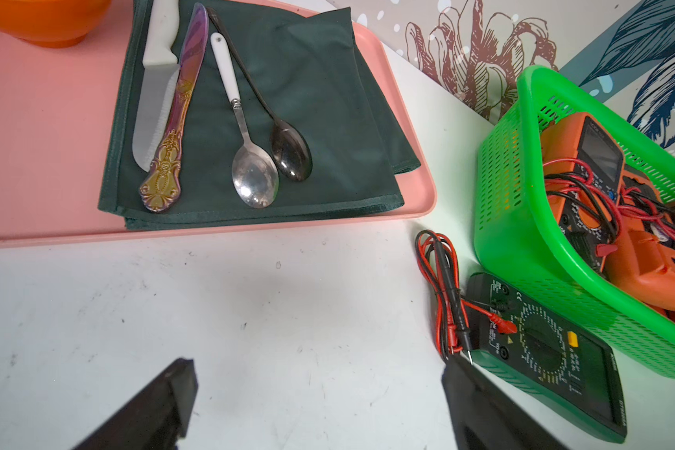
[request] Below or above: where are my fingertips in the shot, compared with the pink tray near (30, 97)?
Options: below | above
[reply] below
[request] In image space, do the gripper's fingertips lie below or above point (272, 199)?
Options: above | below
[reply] below
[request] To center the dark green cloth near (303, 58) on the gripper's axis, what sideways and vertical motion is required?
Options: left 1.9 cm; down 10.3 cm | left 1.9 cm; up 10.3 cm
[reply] left 1.9 cm; up 10.3 cm
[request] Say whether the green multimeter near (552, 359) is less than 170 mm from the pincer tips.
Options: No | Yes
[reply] No
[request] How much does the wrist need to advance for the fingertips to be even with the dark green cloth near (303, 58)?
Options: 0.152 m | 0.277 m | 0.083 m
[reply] 0.277 m
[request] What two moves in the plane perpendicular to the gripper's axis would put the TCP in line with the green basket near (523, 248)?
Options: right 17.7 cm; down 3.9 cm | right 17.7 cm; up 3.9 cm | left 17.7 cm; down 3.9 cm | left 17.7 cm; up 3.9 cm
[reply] right 17.7 cm; down 3.9 cm
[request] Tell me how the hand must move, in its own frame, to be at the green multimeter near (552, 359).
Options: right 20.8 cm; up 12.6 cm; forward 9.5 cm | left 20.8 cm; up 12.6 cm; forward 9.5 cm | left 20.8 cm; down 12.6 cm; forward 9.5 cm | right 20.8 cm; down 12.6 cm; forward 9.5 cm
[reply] right 20.8 cm; down 12.6 cm; forward 9.5 cm
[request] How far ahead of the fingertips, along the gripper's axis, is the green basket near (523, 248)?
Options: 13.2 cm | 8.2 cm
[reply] 13.2 cm
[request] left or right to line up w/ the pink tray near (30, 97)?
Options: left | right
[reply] left
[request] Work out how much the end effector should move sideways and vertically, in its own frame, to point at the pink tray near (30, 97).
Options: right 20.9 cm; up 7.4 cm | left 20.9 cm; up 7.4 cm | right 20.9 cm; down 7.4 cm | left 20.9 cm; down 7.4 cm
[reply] left 20.9 cm; up 7.4 cm
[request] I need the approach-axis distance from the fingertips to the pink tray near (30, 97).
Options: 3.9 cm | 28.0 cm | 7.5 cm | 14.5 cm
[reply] 14.5 cm
